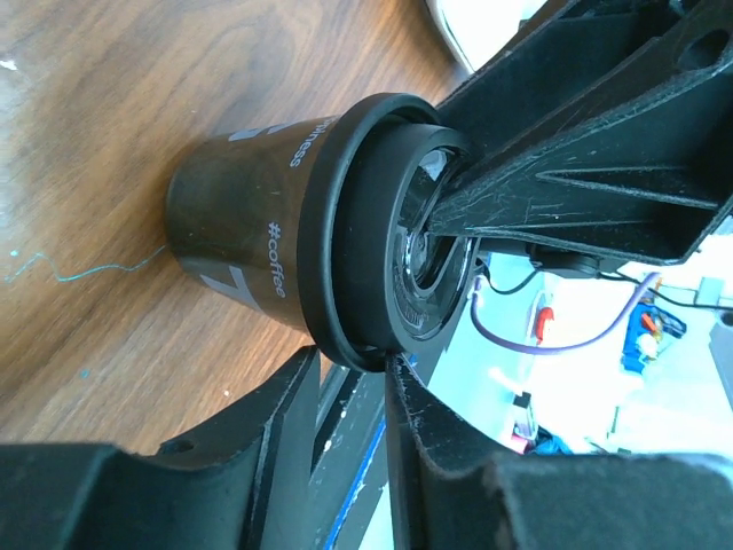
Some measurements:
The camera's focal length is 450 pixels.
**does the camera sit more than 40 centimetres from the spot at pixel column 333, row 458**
No.

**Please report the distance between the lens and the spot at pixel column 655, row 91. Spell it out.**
Ten centimetres.

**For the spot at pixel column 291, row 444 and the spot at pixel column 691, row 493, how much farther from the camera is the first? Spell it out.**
Six centimetres.

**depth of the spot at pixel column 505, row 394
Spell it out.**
Seventy-three centimetres.

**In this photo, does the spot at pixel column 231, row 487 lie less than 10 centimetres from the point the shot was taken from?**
Yes.

